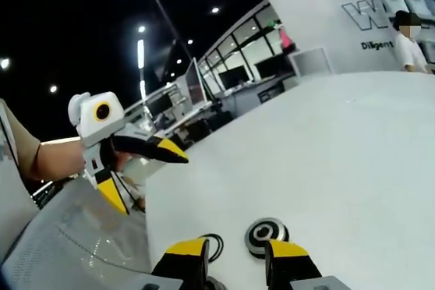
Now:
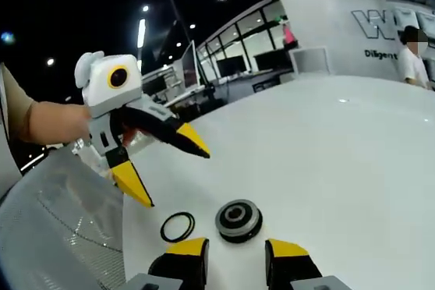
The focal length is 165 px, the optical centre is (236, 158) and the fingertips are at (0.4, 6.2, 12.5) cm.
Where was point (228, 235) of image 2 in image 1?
[257, 253]
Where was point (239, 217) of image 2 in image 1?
[267, 235]
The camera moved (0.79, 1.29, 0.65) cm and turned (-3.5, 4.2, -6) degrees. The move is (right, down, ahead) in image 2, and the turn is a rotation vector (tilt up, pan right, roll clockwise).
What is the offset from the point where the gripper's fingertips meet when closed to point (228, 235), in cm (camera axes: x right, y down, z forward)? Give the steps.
Match in image 1: (257, 253)
Lens distortion: too large to triangulate
Estimated depth ≈ 13.7 cm
Right of the camera ≈ -0.8 cm
Down from the camera ≈ 6.9 cm
Offset = (right, down, depth) - fingertips = (-0.8, 6.9, 13.7) - (0.4, 6.2, 12.5) = (-1.2, 0.7, 1.2) cm
Between the fingers? maybe
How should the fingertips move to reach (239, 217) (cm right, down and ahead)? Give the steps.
Match in image 1: (267, 235)
Lens distortion: small
Corrected for the turn = (267, 235) rotated by (3.5, -4.2, 6) degrees = (247, 225)
Disparity in x = 247 - 239 = 8 px, too small to triangulate
Estimated depth ≈ 14.0 cm
Right of the camera ≈ 0.3 cm
Down from the camera ≈ 5.2 cm
Offset = (right, down, depth) - fingertips = (0.3, 5.2, 14.0) - (0.4, 6.2, 12.5) = (-0.1, -1.0, 1.5) cm
Between the fingers? maybe
